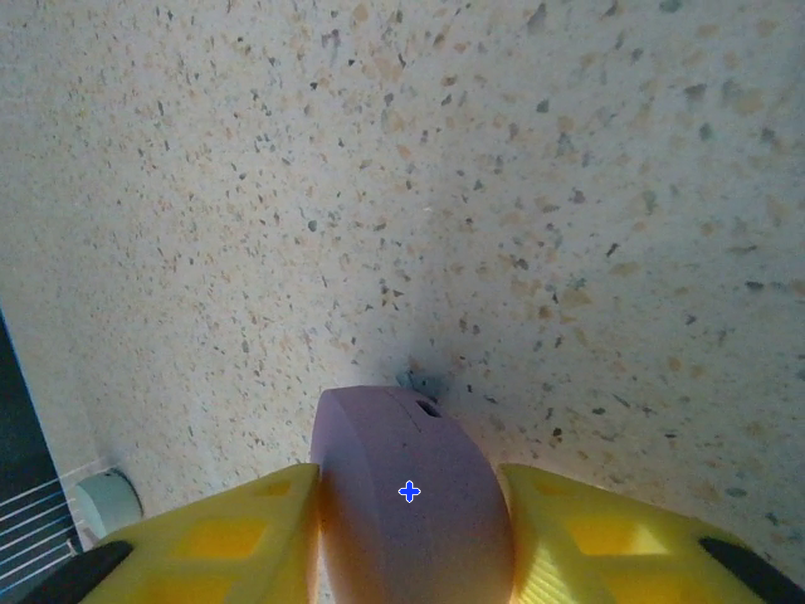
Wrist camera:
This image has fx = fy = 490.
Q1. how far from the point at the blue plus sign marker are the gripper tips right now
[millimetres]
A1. 19 millimetres

